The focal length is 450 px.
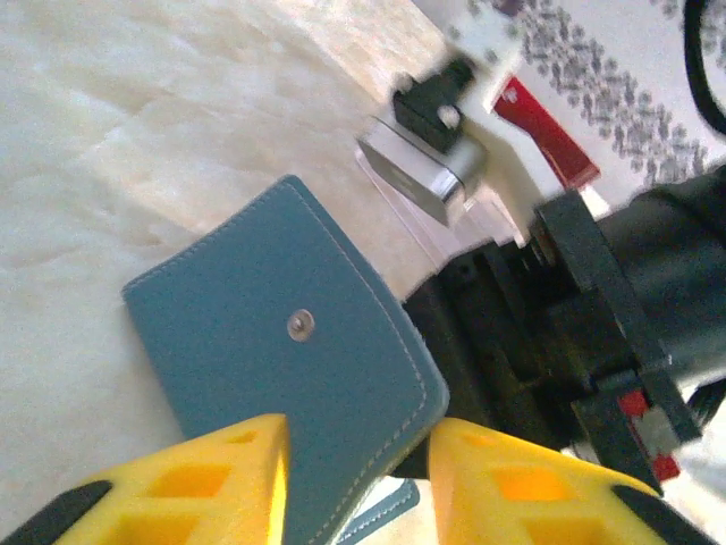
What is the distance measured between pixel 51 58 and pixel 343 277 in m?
0.189

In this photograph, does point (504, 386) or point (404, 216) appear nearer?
point (504, 386)

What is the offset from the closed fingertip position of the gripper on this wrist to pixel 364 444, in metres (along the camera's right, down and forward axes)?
(0.001, 0.005, 0.010)

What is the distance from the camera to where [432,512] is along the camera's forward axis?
0.176 meters

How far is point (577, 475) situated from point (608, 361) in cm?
3.6

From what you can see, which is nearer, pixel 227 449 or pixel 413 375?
pixel 227 449

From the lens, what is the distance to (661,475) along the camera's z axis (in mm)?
93

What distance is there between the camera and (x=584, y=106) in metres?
0.594

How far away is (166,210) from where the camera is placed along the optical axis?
0.188m

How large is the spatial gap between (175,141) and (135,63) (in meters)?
0.056

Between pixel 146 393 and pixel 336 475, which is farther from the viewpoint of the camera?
pixel 146 393

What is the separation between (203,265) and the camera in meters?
0.142

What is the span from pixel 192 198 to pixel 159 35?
123 mm

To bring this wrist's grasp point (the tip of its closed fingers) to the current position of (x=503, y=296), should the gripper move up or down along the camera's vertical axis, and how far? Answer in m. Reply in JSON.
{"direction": "up", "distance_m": 0.028}

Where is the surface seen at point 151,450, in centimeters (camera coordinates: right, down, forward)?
(-6.2, 5.3, 13.5)

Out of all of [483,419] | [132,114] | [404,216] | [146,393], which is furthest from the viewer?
[404,216]

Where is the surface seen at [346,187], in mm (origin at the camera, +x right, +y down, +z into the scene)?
(-5, -53, 269)

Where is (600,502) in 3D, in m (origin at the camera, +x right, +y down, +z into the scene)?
(0.034, 0.031, 0.061)

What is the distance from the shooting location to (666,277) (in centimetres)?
11.3

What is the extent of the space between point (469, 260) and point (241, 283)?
0.068m

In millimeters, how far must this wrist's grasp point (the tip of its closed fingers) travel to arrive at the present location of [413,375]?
18

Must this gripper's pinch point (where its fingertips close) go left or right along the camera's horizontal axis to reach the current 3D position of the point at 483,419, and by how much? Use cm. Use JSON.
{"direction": "right", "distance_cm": 3.4}

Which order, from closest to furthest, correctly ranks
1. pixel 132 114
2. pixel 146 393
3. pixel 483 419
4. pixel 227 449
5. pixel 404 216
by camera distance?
pixel 227 449, pixel 483 419, pixel 146 393, pixel 132 114, pixel 404 216

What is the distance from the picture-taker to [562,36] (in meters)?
0.581

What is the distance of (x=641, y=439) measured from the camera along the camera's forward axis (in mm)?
94

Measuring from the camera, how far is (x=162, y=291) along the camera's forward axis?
0.148 m

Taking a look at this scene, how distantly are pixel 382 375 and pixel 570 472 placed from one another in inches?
1.77
